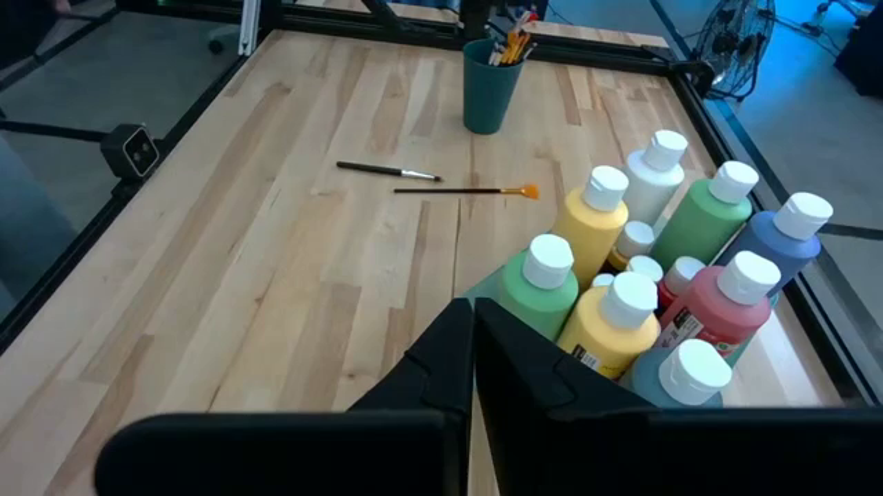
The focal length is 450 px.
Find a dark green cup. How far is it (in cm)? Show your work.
Location: (489, 81)
Endpoints: (464, 86), (515, 86)
Size in pixels = 515 - 464 = 51 px
Actual size ≈ 6.6 cm
Depth = focal length · actual size / size in pixels = 450 · 6.6 / 51 = 58.2 cm
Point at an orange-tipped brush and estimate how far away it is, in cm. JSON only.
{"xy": [529, 190], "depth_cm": 55.8}
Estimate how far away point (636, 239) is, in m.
0.371
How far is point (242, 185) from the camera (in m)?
0.519
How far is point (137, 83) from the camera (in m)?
2.128
